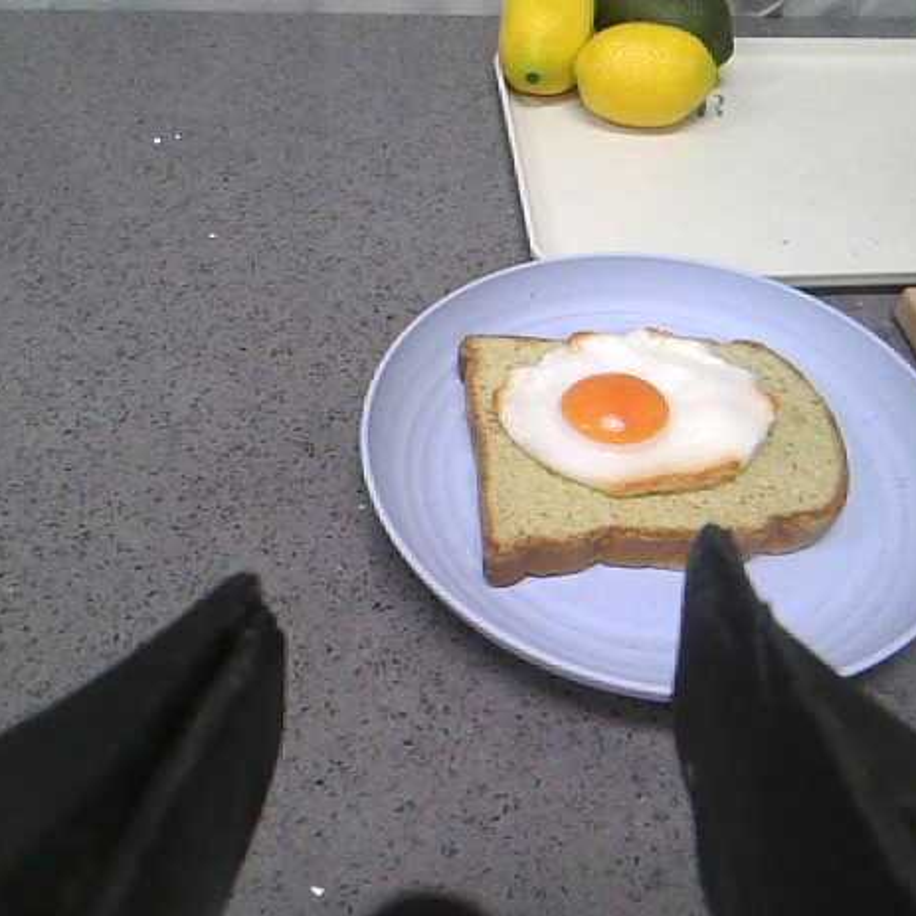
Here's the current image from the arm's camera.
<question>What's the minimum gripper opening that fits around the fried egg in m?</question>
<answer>0.105 m</answer>
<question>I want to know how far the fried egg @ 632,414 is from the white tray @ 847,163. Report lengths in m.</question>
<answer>0.300 m</answer>
